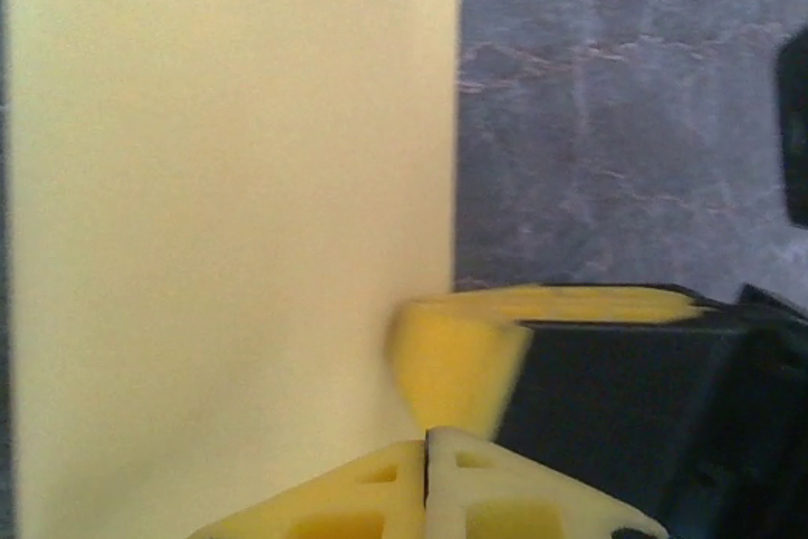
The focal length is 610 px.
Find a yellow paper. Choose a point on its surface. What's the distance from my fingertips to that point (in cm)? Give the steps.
Where the fingertips would meet: at (438, 463), depth ≈ 9.4 cm
Yellow paper: at (232, 59), depth ≈ 11.5 cm
Forward = object depth - fingertip depth = 11.5 - 9.4 = 2.1 cm
Right of the fingertips ≈ -3.9 cm
Down from the fingertips ≈ -6.9 cm
Straight-line distance = √(forward² + right² + down²) = √(2.1² + (-3.9)² + (-6.9)²) = 8.2 cm
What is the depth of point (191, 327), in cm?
11.4
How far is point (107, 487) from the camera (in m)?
0.108
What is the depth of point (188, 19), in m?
0.109
